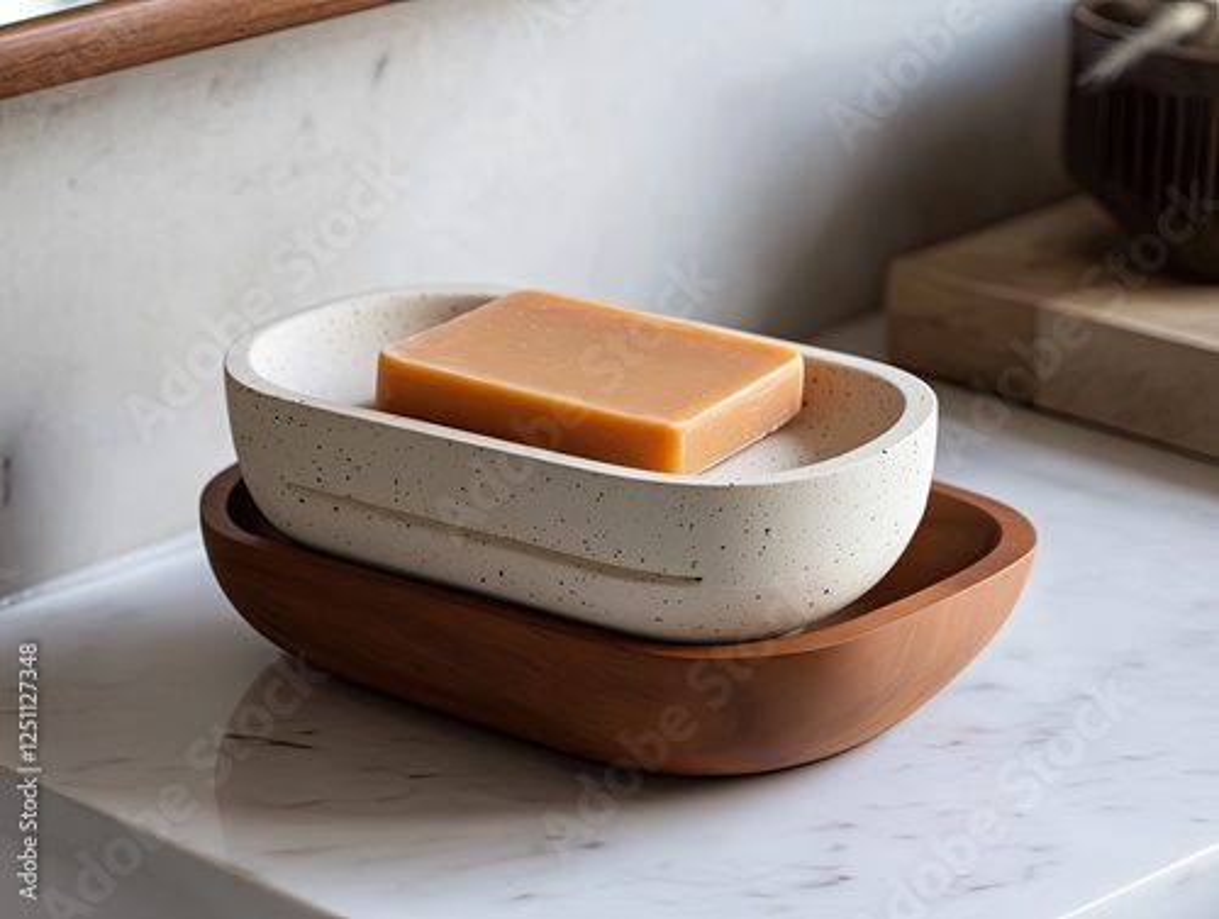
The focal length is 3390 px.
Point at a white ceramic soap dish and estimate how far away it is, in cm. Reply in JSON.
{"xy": [579, 508], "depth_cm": 62.3}
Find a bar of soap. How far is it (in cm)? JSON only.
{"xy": [596, 383], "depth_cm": 65.3}
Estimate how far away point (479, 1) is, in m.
0.76
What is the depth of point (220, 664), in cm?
69.3
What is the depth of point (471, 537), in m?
0.64
